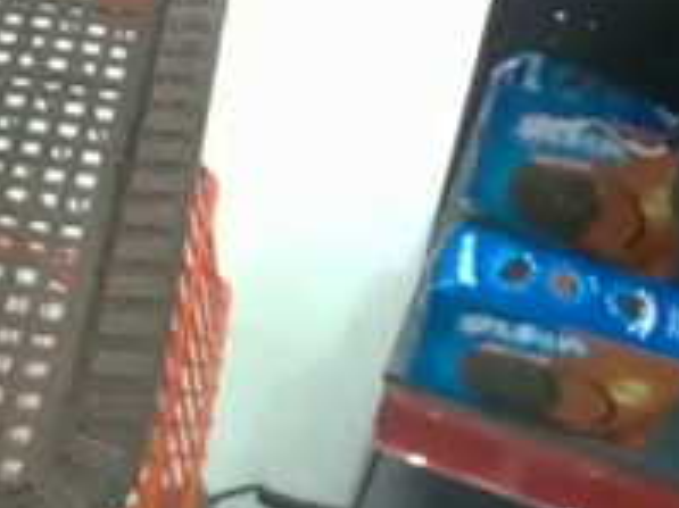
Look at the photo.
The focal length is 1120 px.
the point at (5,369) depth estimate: 30 cm.
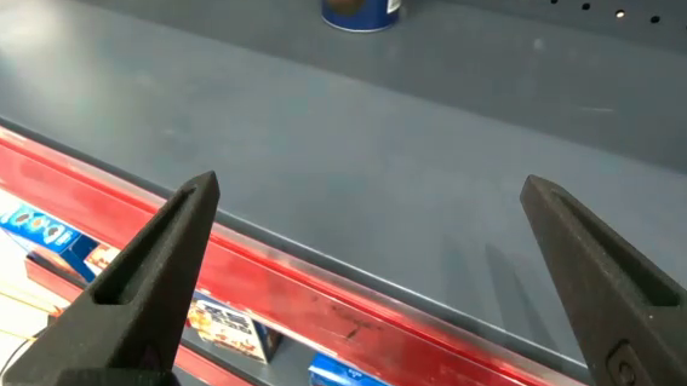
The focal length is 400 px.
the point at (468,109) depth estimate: 28 cm.
